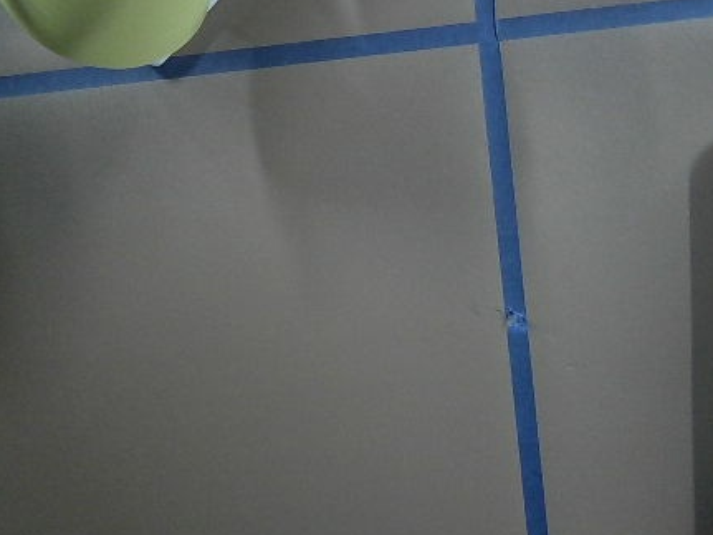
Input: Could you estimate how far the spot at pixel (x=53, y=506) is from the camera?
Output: ~38.5cm.
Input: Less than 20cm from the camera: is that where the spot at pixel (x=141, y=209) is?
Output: No.
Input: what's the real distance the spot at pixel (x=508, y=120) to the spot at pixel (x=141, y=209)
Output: ~17.6cm.
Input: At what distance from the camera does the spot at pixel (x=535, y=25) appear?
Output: ~34.2cm.
